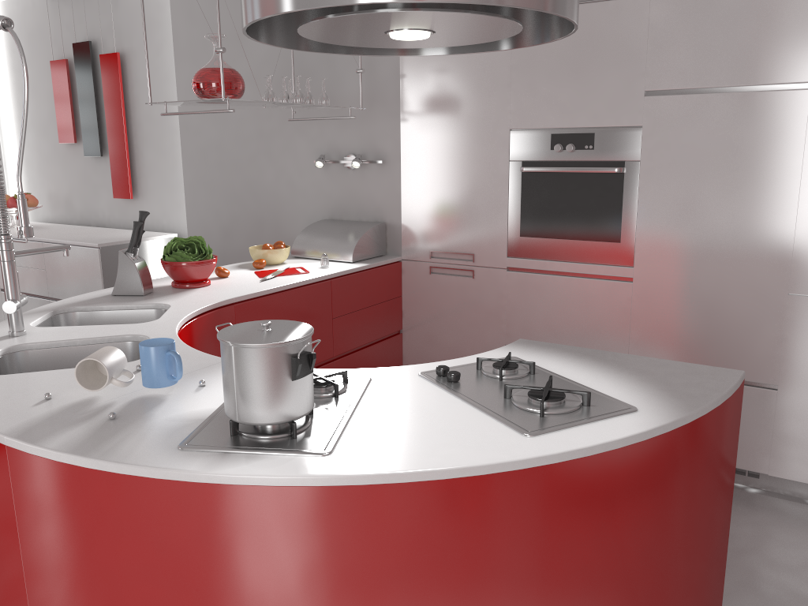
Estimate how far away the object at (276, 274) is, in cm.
316.9
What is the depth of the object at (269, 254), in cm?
348.3
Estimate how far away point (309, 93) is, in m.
3.43
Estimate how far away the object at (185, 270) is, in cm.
293.7
